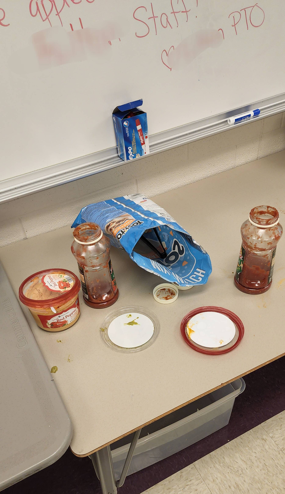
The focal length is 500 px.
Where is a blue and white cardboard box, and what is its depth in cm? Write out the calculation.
Position in the image: (131, 130)
Edges: (128, 102), (133, 158)
Size in the image = √((133 - 128)² + (158 - 102)²) = 56 px
Actual size ≈ 13.3 cm
Distance = focal length × actual size / size in the image = 500 × 13.3 / 56 = 118.8 cm
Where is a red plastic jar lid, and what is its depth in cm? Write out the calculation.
Position in the image: (216, 349)
Edges: (180, 327), (244, 333)
Size in the image = √((244 - 180)² + (333 - 327)²) = 64 px
Actual size ≈ 13.2 cm
Distance = focal length × actual size / size in the image = 500 × 13.2 / 64 = 103.1 cm
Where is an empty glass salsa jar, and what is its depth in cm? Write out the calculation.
Position in the image: (258, 250)
Edges: (250, 292), (267, 206)
Size in the image = √((267 - 250)² + (292 - 206)²) = 88 px
Actual size ≈ 19.0 cm
Distance = focal length × actual size / size in the image = 500 × 19.0 / 88 = 108.0 cm
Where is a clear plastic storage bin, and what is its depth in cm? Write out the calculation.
Position in the image: (178, 428)
Edges: (114, 466), (244, 388)
Size in the image = √((244 - 114)² + (466 - 388)²) = 152 px
Actual size ≈ 39.0 cm
Distance = focal length × actual size / size in the image = 500 × 39.0 / 152 = 128.3 cm
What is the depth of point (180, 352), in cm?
102.2
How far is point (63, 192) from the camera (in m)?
1.36
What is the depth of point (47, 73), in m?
1.08
